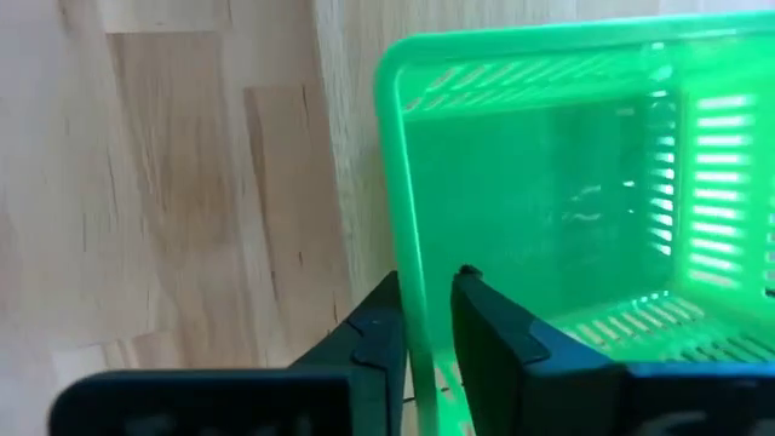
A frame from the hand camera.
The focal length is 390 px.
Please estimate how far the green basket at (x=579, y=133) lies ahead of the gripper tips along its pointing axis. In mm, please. I'd say 99 mm.
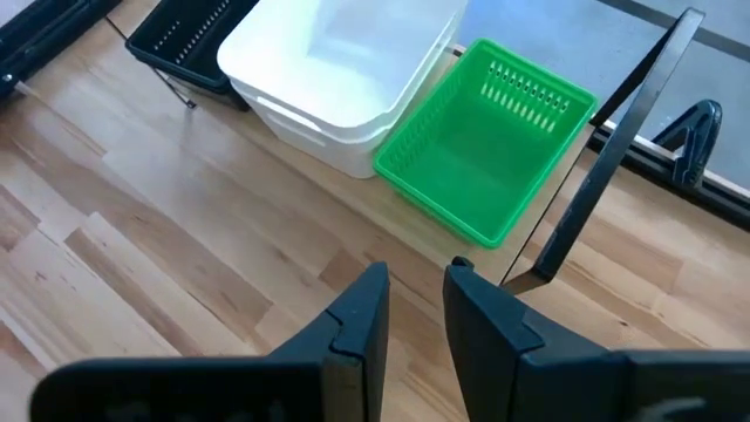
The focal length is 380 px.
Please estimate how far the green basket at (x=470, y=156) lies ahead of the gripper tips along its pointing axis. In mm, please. I'd say 256 mm.
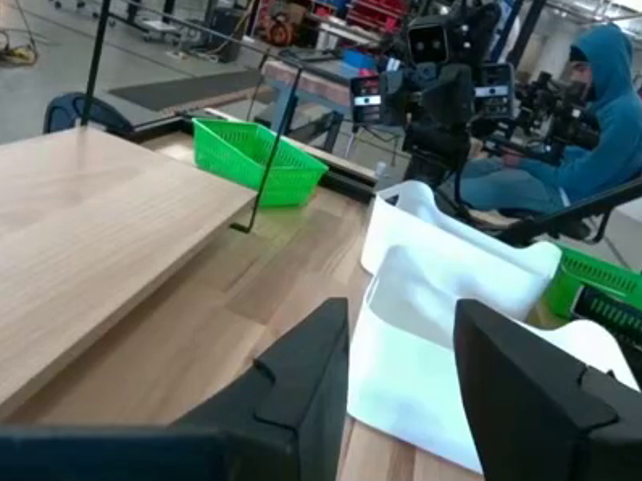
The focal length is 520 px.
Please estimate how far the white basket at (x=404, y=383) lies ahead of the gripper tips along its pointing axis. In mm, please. I'd say 187 mm.
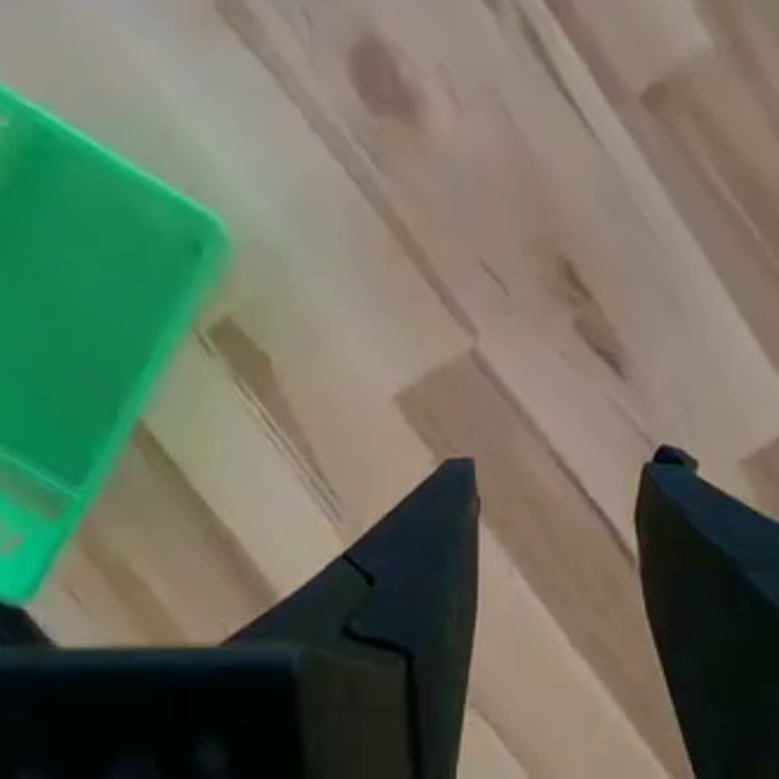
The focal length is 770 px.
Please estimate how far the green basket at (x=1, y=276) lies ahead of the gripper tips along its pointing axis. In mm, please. I'd say 186 mm.
